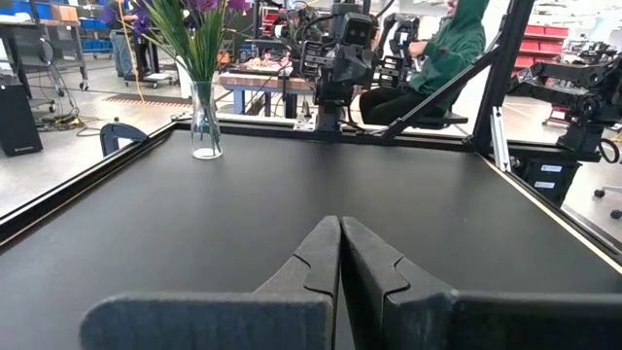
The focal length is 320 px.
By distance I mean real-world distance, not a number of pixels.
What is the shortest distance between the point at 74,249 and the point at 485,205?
569mm

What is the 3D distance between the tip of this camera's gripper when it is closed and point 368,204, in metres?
0.382

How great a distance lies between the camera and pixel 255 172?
564 mm

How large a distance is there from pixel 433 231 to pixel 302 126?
1.418ft

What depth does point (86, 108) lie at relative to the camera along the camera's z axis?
13.093 feet

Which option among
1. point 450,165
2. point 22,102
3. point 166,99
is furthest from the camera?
point 166,99

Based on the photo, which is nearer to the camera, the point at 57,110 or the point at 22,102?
the point at 22,102

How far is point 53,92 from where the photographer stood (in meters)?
4.131

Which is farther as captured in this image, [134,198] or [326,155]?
[326,155]

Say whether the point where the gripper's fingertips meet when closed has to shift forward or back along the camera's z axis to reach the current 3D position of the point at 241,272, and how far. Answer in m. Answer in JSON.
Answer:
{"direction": "forward", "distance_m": 0.224}

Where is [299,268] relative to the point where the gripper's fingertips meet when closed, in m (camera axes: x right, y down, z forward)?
(-0.013, 0.001, -0.041)

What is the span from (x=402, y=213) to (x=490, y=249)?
4.76 inches

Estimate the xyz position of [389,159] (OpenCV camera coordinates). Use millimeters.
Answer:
(159, -37, 658)

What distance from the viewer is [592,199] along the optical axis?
2.596 metres

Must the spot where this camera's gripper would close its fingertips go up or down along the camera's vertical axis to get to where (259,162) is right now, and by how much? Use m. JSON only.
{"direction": "up", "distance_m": 0.048}

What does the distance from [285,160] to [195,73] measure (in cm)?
22.4

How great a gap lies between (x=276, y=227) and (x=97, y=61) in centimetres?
668.0

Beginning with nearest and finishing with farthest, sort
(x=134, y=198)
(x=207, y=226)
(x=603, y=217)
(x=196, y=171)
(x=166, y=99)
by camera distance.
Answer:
1. (x=207, y=226)
2. (x=134, y=198)
3. (x=196, y=171)
4. (x=603, y=217)
5. (x=166, y=99)

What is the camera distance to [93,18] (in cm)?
491.4

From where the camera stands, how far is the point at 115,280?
0.312 meters

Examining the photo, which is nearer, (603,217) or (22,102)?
(603,217)

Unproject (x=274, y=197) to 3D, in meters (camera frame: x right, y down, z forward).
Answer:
(-0.059, 0.031, 0.485)

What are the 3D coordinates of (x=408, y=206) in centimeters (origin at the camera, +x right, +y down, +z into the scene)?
(14.7, 4.4, 48.5)

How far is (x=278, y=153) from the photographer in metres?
0.656

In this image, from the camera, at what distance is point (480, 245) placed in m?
0.404

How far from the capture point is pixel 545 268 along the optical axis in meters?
0.370

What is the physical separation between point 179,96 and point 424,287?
17.628 ft
